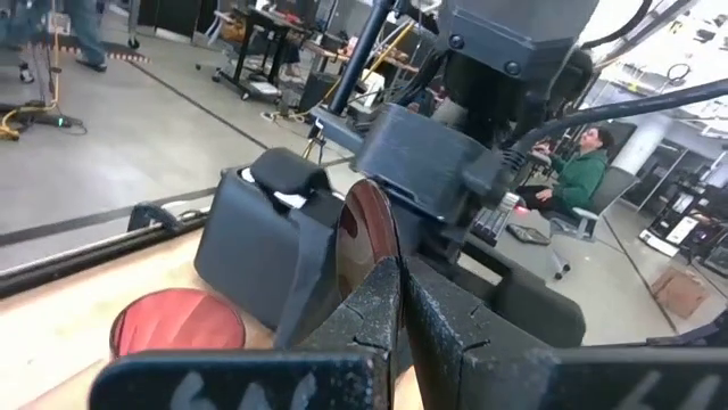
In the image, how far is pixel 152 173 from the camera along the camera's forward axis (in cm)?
232.7

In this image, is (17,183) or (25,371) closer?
(25,371)

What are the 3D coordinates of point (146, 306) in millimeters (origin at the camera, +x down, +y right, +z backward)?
(77, -173, -285)

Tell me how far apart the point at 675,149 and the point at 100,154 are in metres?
5.81

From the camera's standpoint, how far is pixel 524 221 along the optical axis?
1.46m

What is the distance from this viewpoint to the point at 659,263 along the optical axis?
4406 millimetres

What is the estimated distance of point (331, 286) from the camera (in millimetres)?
204

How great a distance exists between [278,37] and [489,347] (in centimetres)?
518.1

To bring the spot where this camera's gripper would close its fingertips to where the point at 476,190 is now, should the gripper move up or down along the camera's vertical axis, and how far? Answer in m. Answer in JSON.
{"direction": "up", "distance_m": 0.026}

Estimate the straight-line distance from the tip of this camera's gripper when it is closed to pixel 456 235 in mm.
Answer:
84

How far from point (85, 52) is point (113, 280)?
4184mm

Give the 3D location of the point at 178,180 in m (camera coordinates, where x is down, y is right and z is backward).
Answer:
(-0.182, -1.233, -2.387)

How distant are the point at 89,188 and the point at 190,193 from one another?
519 mm

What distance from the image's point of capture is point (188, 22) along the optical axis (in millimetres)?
5053

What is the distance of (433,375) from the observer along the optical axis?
0.242 ft

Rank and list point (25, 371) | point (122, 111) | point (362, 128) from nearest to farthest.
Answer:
point (25, 371), point (362, 128), point (122, 111)

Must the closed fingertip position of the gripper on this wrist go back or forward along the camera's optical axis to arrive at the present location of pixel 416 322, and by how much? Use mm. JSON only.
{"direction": "back", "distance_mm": 24}

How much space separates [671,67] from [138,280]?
5238mm

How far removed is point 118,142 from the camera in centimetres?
247.2

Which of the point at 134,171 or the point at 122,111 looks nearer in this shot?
the point at 134,171

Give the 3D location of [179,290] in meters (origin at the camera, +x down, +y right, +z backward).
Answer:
(0.068, -0.155, -0.303)

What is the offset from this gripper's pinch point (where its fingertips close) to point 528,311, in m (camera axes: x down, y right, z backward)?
(0.031, 0.069, -0.070)

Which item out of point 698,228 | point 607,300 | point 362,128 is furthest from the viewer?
point 698,228

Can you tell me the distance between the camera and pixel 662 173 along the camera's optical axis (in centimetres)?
454.7

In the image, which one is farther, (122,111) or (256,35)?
(256,35)

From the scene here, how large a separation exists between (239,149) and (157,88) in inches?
49.02

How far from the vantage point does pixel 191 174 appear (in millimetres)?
2512
